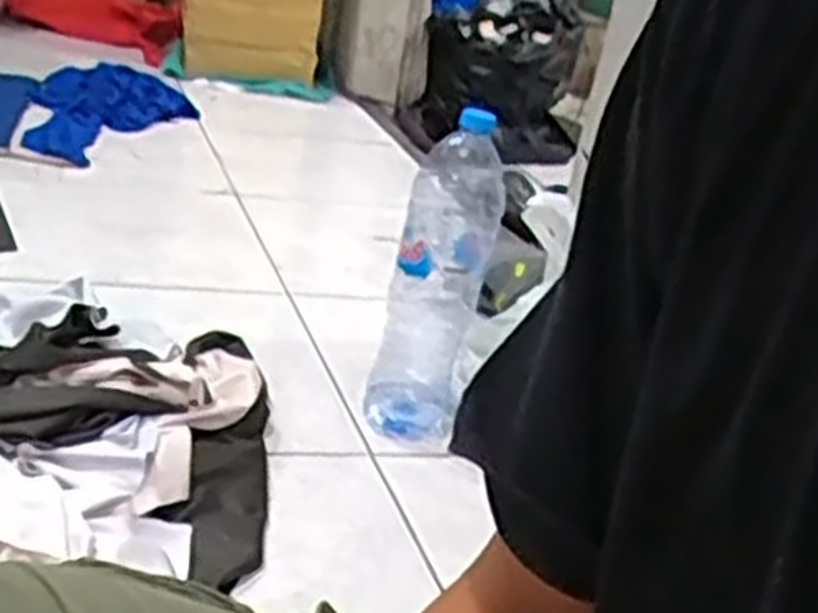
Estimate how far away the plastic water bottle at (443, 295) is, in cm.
107.7
